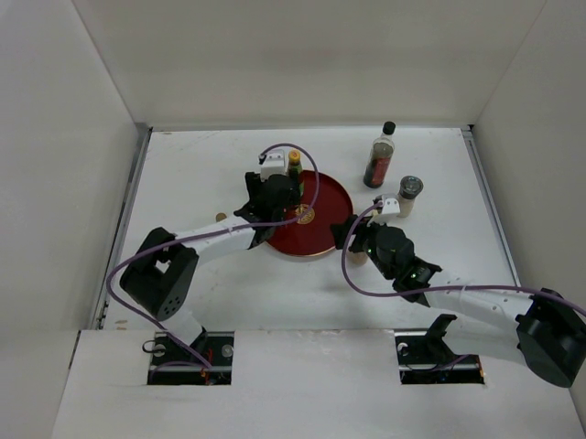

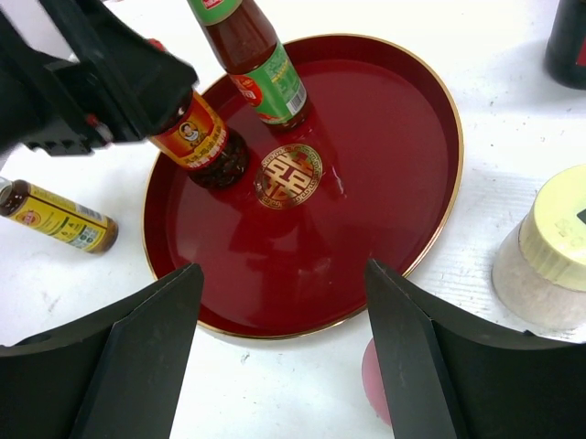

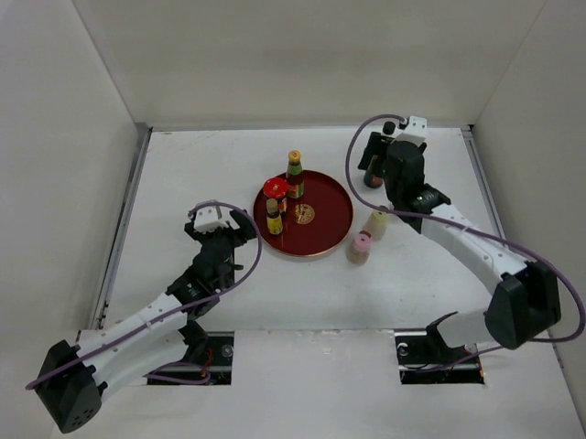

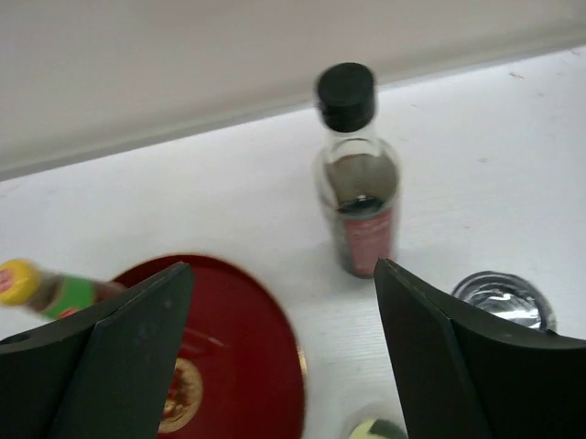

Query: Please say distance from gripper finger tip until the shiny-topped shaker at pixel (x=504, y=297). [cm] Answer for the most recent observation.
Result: My estimate: 29.2 centimetres.
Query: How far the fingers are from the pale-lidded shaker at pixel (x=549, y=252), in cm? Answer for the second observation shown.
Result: About 11.1 centimetres straight-line.
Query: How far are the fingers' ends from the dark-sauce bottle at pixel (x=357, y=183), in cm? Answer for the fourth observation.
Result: Around 10.7 centimetres to the dark-sauce bottle at pixel (x=357, y=183).
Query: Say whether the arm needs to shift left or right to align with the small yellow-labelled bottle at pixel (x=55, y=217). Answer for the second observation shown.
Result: For the small yellow-labelled bottle at pixel (x=55, y=217), it's left.
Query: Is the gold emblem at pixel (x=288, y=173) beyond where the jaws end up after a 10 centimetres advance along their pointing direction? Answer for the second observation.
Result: Yes
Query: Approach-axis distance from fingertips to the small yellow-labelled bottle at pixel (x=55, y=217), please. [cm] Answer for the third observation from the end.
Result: Approx. 14.5 centimetres.
